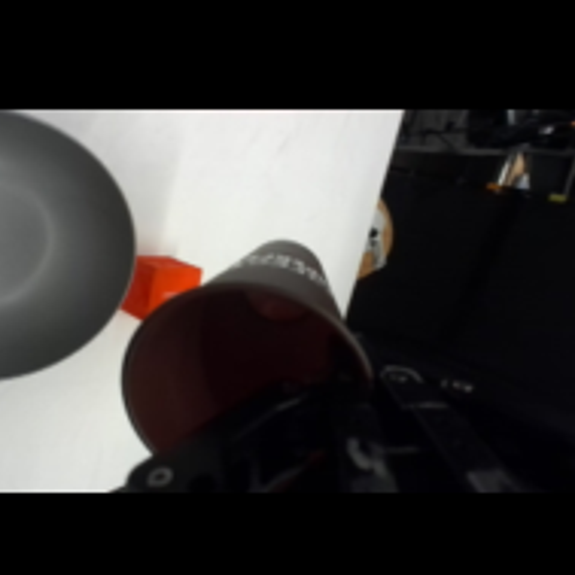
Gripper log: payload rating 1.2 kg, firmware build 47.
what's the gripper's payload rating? 1.2 kg
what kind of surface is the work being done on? A plain white surface, like a tabletop.
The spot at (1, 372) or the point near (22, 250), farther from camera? That would be the point near (22, 250).
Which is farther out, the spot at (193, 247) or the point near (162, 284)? The spot at (193, 247).
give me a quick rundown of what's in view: A dark cup with light lettering on its side is tipped with its open end toward the camera, right by the black gripper. A round grey dish, partly cut off, is at the left, with a red-orange block between them. The right side is mostly dark, with some clutter in the background.
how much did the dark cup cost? Can't tell the cup's price from a photo.
